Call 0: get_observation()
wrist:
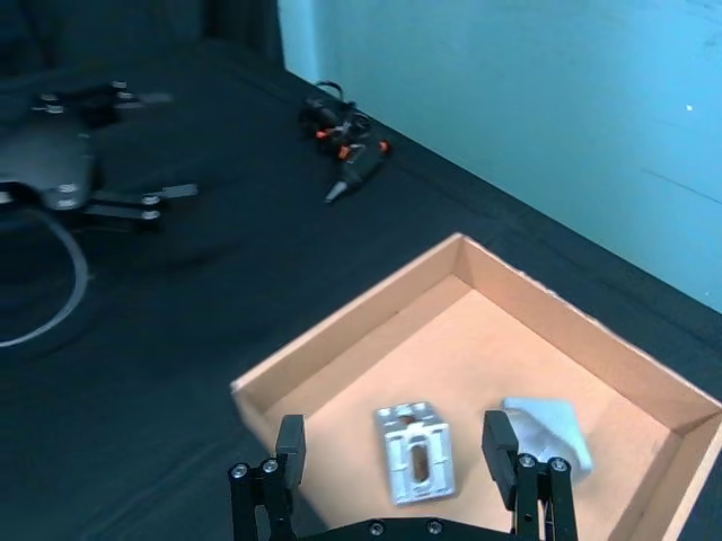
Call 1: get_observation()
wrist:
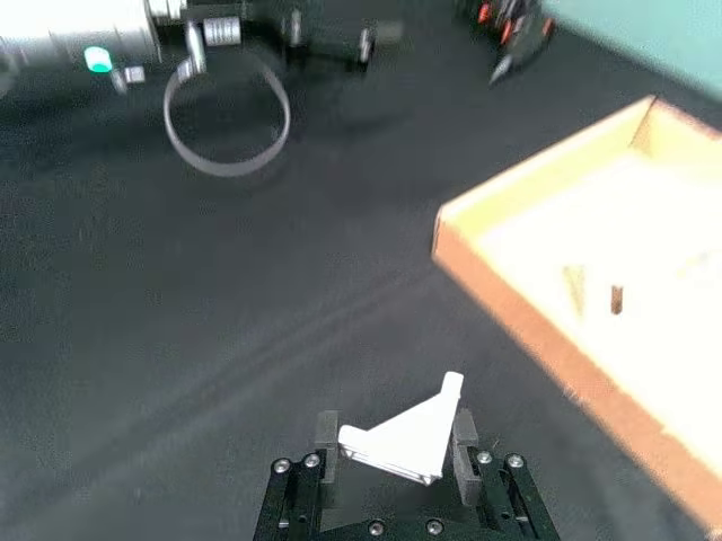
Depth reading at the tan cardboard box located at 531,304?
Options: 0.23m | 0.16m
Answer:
0.23m
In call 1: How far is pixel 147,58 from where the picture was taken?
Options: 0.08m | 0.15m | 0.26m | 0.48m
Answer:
0.26m
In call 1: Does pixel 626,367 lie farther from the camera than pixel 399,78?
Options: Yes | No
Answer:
No
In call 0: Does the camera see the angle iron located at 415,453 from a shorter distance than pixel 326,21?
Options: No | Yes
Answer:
Yes
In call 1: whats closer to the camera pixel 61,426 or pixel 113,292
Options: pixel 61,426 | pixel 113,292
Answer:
pixel 61,426
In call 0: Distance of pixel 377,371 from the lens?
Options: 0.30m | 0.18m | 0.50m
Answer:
0.30m
